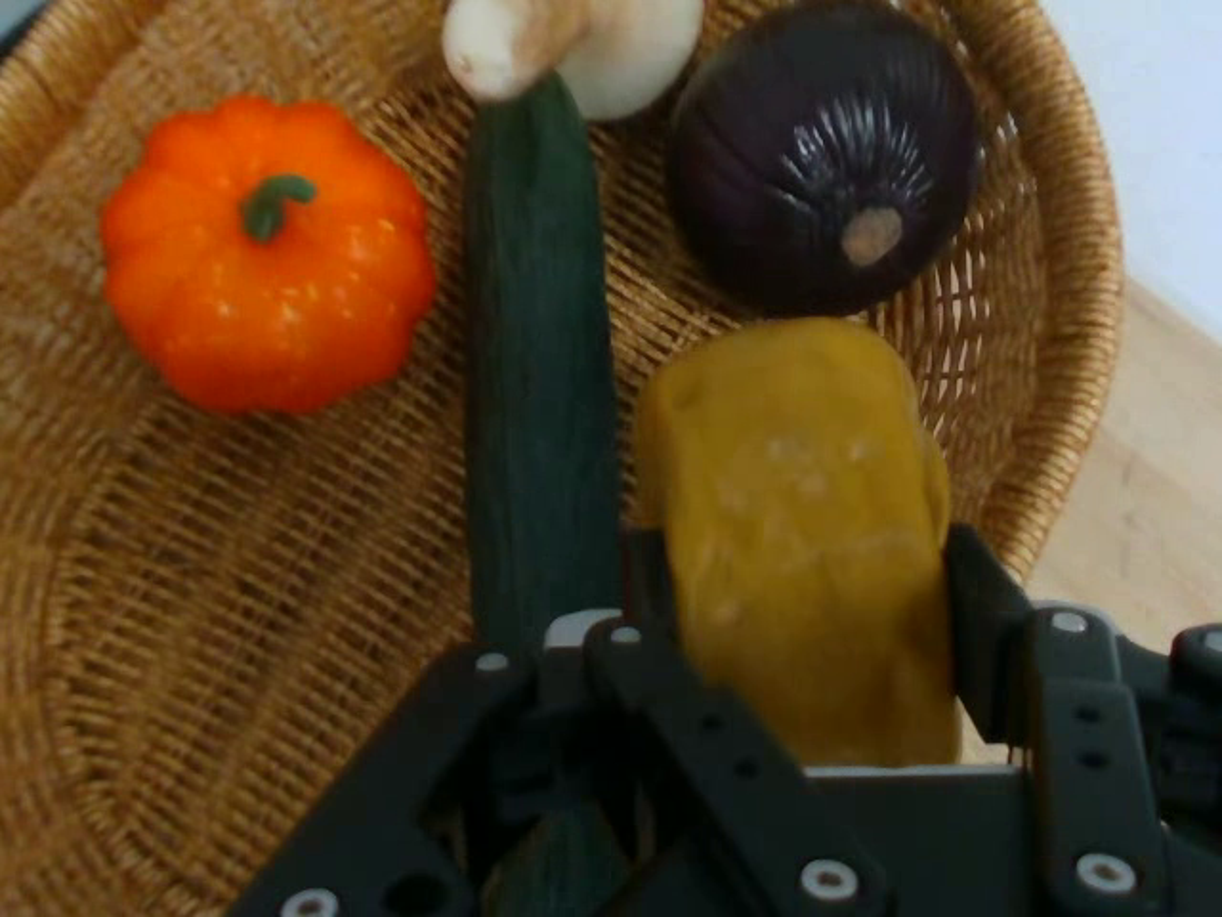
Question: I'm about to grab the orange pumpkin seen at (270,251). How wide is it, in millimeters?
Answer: 76 mm

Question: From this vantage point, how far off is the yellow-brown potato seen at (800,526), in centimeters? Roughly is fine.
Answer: 17 cm

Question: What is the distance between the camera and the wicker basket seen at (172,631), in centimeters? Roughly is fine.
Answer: 32 cm

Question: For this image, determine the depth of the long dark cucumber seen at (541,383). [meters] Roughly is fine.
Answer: 0.27 m

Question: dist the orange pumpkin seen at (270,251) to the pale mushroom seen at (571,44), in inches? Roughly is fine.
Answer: 4 in

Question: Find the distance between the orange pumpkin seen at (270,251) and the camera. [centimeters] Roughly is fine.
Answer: 27 cm

